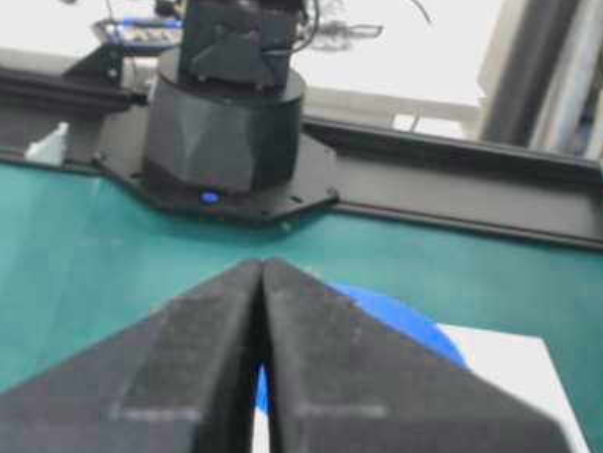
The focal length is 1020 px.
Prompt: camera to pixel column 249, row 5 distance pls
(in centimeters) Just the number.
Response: 65.4

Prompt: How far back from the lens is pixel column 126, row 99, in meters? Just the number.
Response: 0.878

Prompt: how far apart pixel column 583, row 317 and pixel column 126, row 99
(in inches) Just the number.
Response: 16.5

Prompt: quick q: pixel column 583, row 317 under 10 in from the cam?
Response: nope

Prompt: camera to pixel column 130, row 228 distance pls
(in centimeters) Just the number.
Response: 72.0

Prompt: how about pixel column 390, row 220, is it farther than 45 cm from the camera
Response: yep

